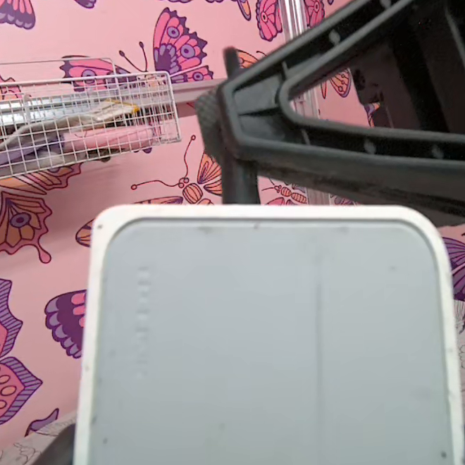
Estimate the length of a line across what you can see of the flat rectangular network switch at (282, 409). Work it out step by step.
Physical size ≈ 7.0 cm
Opposite edges: (79, 409), (461, 409)
Apparent size = 461 − 79 = 382 px
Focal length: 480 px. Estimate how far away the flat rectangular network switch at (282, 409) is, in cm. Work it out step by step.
Distance = focal length × physical size ÷ apparent size = 480 × 7.0 ÷ 382 = 8.8 cm
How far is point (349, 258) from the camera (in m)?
0.10
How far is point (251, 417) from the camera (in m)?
0.09
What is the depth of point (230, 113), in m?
0.10
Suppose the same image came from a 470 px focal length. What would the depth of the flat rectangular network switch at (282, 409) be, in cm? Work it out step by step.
Distance = focal length × physical size ÷ apparent size = 470 × 7.0 ÷ 382 = 8.6 cm
